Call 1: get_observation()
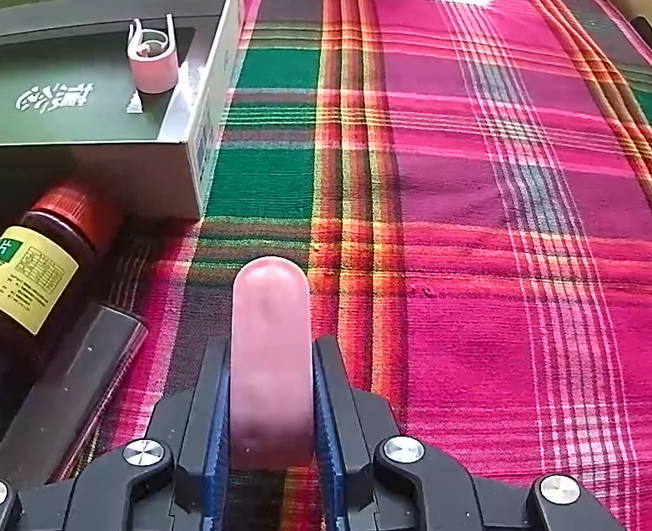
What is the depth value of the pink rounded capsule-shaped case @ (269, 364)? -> 0.108 m.
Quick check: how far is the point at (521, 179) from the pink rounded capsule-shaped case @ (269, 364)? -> 0.133 m.
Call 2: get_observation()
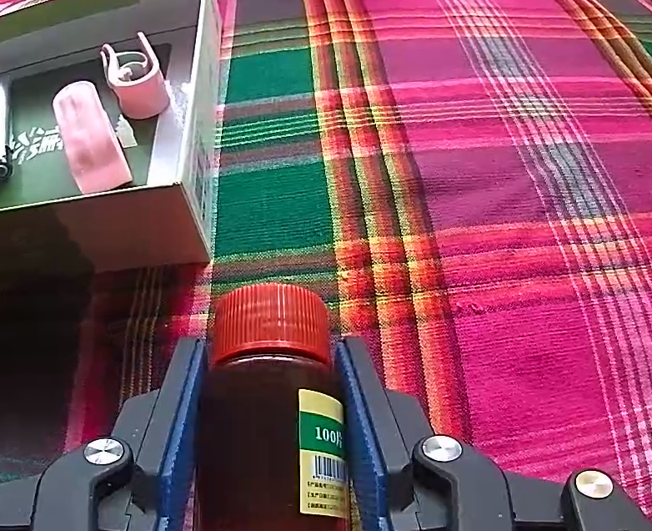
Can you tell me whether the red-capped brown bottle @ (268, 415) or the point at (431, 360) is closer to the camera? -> The red-capped brown bottle @ (268, 415).
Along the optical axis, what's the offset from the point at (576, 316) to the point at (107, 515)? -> -0.067 m.
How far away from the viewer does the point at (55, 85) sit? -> 0.215 m.
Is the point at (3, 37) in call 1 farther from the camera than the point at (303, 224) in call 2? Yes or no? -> Yes.
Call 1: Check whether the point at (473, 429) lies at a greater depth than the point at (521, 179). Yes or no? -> No.
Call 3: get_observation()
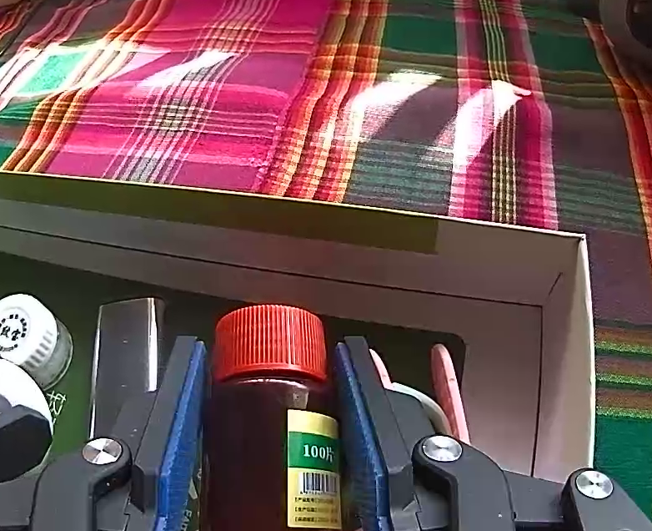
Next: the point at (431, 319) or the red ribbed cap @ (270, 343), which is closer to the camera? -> The red ribbed cap @ (270, 343).
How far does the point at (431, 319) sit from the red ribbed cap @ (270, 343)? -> 0.054 m.
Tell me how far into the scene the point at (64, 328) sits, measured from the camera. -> 0.149 m.
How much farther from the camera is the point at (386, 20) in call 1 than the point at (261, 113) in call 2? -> 0.067 m.
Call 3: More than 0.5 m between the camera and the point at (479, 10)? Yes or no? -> No.
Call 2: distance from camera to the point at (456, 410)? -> 0.124 m.
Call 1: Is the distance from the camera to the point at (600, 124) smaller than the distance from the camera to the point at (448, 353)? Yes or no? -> No.
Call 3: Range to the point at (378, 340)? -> 0.145 m.
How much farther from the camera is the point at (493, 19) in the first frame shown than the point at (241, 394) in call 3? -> 0.167 m.
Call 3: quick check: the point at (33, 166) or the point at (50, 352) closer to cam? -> The point at (50, 352).
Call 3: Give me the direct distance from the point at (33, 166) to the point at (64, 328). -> 0.097 m.
